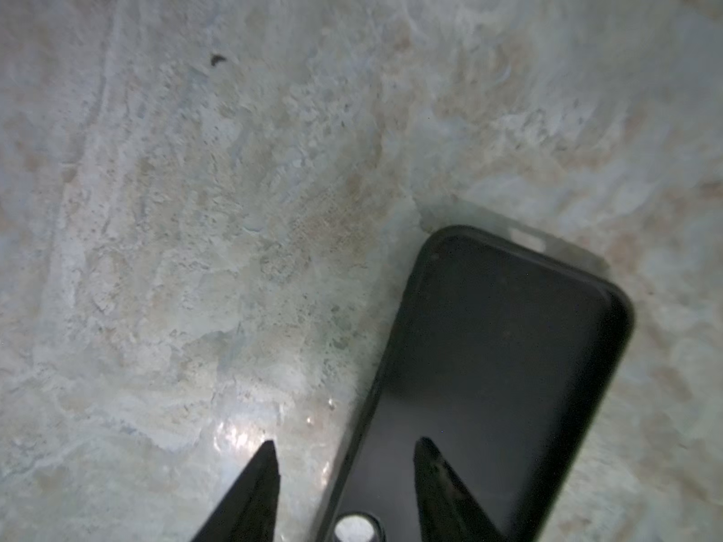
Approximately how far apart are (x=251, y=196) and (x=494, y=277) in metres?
0.089

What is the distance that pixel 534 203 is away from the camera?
110 millimetres

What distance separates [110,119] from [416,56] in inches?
4.23

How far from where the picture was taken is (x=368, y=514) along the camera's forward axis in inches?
4.56

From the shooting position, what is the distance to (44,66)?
10.0cm

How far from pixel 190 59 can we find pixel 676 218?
17.4cm

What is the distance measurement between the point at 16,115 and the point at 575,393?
220mm

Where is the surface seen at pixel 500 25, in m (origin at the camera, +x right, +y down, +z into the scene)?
(0.045, -0.075, 0.104)

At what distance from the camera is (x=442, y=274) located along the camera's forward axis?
108 mm

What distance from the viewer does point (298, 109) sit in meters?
0.104

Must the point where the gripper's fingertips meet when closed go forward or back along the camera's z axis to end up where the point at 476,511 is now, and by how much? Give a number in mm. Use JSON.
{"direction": "back", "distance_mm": 27}

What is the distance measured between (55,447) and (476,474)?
0.164m

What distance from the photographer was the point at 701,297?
11.4 cm

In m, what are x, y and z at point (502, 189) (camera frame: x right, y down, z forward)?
(0.048, -0.026, 0.109)

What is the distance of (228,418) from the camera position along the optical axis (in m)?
0.113

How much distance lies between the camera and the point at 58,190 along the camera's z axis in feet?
0.341

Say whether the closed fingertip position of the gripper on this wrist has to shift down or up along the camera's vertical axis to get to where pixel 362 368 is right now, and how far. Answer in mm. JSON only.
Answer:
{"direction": "up", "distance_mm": 19}

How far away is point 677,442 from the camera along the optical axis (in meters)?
0.119

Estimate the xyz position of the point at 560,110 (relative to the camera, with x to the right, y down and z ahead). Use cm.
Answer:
(6.6, -5.0, 10.7)

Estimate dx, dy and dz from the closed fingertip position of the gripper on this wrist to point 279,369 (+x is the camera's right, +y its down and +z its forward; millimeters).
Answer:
(-25, -19, 19)

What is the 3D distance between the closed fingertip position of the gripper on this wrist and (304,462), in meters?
0.032

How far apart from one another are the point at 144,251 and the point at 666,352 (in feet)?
0.630
